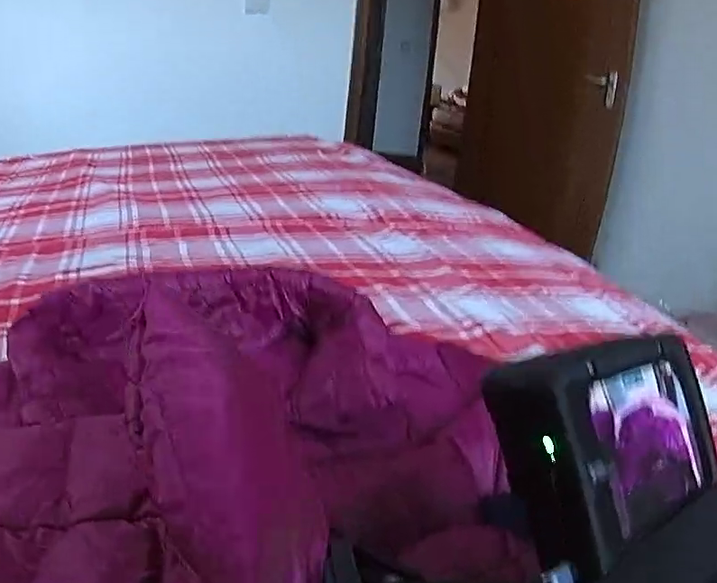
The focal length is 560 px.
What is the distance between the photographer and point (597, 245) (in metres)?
2.334

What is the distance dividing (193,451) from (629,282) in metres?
2.423

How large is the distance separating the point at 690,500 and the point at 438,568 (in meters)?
0.125

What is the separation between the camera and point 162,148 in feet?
3.779

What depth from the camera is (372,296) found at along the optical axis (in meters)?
0.504

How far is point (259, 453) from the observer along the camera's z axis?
0.102 m

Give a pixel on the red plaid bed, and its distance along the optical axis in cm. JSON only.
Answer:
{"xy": [2, 261], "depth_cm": 50.3}

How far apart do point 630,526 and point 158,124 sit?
220.3 cm

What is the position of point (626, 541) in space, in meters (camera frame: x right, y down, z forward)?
(0.072, 0.060, 0.122)

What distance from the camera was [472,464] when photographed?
274 mm

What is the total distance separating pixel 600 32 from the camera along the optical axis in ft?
6.635

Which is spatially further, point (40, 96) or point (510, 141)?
point (510, 141)

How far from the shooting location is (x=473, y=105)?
2830mm

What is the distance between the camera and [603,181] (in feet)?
7.101

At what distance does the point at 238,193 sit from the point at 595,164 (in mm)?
1868

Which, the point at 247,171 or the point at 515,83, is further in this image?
the point at 515,83

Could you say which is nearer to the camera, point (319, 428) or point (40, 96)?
point (319, 428)

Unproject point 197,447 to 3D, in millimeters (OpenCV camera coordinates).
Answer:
(-29, 28, 94)
